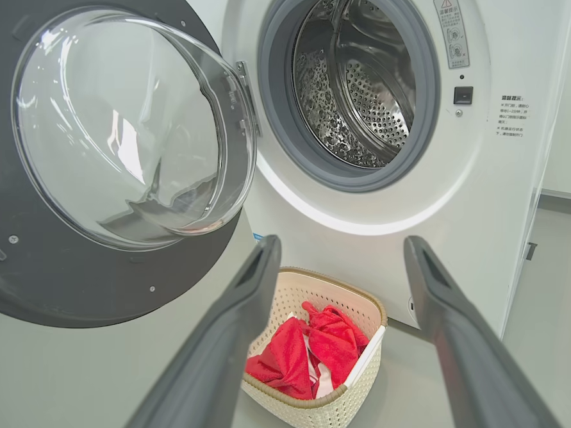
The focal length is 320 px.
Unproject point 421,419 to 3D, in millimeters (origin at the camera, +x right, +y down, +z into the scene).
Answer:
(212, 325, 467)

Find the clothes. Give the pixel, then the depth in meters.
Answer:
[304,357], 0.507 meters

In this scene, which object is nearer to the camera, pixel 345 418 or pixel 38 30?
pixel 38 30

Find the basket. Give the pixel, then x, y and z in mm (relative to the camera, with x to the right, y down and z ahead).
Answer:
(331, 416), at (61, 274, 419)

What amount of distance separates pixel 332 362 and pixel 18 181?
47.4cm

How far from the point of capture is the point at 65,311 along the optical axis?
33.2 centimetres

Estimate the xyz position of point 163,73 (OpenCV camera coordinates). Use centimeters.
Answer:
(-14.3, -16.7, 39.1)

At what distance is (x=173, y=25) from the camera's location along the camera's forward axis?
41.3 cm

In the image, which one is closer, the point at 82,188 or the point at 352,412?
the point at 82,188

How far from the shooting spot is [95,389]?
673 mm

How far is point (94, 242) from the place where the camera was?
1.170 ft

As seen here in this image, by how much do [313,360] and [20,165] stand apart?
47.9 cm

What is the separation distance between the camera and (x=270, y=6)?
18.40 inches

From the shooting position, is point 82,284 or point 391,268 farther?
point 391,268

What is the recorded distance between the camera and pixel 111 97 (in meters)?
0.351

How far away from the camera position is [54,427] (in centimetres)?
61.5

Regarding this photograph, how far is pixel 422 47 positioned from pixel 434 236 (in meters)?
0.262

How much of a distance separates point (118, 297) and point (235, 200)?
0.631 feet

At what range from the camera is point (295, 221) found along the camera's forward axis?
679mm

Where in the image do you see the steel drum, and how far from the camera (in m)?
(363, 82), 0.514 m
